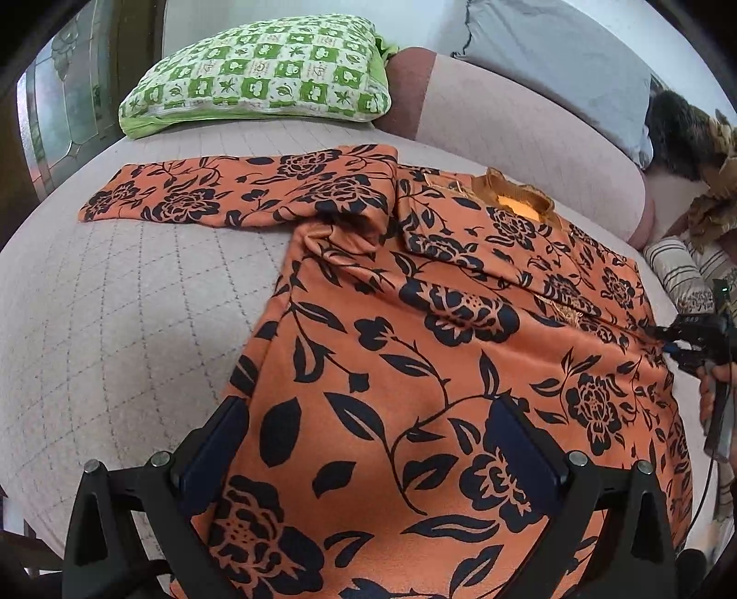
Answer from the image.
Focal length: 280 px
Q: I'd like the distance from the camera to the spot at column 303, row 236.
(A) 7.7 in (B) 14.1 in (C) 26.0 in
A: A
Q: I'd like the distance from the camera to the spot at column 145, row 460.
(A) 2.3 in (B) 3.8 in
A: B
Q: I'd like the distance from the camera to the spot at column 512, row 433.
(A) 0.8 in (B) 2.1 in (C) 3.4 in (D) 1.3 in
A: C
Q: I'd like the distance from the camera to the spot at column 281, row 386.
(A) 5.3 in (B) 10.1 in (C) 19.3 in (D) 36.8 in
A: A
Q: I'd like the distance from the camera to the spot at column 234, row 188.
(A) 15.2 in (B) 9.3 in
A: B
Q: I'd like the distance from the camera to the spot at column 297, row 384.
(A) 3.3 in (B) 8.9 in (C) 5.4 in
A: C
